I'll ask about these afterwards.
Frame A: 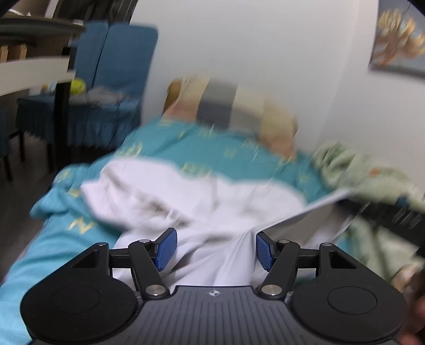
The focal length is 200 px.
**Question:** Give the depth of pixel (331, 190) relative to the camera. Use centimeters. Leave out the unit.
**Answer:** 70.8

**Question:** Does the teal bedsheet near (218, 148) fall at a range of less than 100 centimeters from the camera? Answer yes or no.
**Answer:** yes

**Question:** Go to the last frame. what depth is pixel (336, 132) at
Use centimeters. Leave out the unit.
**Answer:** 115.0

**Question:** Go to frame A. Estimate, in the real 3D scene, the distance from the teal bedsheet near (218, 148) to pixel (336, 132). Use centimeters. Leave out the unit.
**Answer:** 96.5

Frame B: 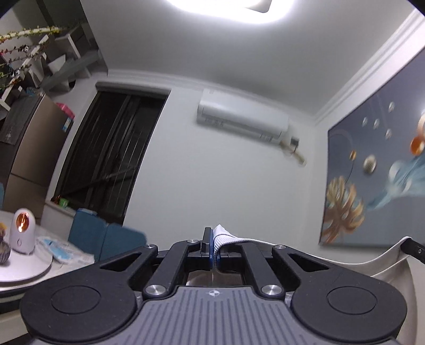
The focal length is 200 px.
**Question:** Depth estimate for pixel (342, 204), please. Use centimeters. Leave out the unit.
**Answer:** 116.5

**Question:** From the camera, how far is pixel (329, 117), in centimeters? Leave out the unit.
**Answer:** 155.6

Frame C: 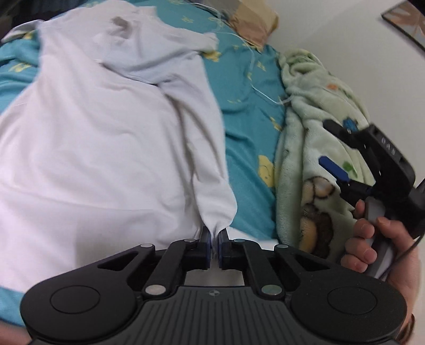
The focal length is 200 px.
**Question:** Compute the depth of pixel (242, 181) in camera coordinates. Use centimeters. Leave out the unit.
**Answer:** 29.3

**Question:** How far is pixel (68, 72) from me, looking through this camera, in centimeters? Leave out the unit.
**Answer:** 16.7

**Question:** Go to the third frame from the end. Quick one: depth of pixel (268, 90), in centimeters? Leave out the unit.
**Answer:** 117.3

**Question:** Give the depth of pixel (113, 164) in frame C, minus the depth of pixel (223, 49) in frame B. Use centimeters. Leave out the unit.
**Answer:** -113.9

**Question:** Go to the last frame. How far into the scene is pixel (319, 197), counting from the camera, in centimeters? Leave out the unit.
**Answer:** 30.2

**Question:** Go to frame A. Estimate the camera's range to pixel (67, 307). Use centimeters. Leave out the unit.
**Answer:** 4.1

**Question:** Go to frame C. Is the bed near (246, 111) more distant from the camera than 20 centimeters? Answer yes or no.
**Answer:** yes

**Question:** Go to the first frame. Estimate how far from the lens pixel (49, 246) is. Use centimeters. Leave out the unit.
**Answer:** 20.4

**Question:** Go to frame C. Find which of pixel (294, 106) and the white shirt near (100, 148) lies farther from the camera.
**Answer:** pixel (294, 106)

